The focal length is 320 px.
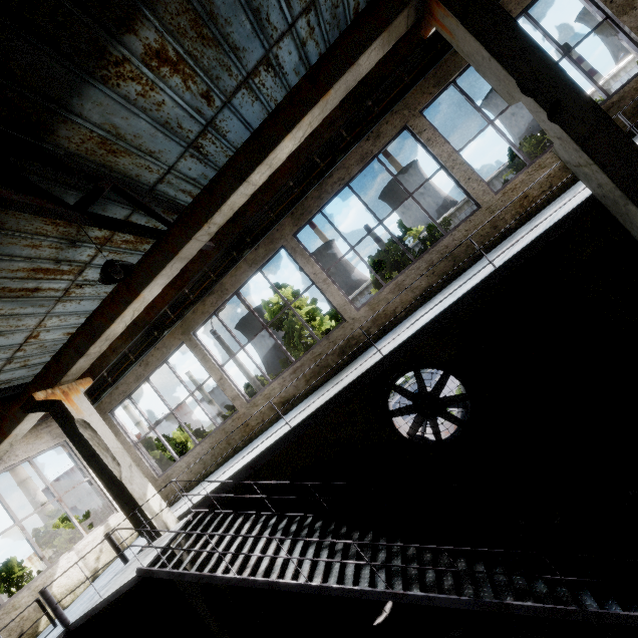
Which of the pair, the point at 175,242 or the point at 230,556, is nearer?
the point at 230,556

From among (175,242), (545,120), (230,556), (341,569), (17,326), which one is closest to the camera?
(545,120)

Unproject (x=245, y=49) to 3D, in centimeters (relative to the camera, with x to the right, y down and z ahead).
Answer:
(-124, -456, 544)

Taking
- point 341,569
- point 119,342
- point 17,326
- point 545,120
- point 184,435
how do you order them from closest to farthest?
point 545,120 → point 17,326 → point 341,569 → point 119,342 → point 184,435

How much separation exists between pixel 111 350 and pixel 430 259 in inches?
382

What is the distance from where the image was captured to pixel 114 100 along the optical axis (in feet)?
15.5

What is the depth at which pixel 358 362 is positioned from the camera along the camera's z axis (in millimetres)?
7369

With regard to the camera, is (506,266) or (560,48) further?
(560,48)

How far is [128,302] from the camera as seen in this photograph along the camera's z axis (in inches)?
238

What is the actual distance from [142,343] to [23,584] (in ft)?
113

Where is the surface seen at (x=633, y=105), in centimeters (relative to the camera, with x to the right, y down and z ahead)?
(642, -434, 656)

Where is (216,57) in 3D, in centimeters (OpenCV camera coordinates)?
(-166, -424, 521)

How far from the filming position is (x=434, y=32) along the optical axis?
23.4 feet

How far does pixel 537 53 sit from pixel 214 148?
5707 millimetres

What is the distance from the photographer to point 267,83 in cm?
634

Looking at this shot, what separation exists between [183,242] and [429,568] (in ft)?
19.7

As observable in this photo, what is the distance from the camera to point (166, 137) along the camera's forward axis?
5.80 m

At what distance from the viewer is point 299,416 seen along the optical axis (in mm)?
6721

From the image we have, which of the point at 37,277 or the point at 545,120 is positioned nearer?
the point at 545,120

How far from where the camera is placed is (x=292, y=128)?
5.07m

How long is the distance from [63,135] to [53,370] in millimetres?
4571

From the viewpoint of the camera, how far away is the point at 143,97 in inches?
195

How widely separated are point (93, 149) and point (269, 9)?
11.8 ft
